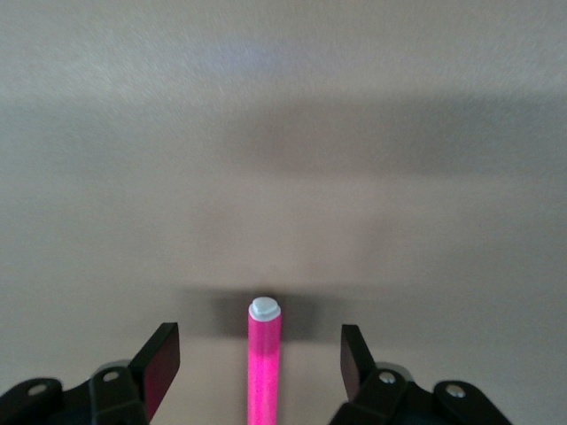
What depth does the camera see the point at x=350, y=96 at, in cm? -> 13.5
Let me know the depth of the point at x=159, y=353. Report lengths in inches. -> 5.1
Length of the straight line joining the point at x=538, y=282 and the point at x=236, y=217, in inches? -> 5.5
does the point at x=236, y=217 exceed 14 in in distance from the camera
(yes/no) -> No.
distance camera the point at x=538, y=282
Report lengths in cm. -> 15.4
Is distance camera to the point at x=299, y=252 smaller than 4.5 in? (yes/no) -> No.
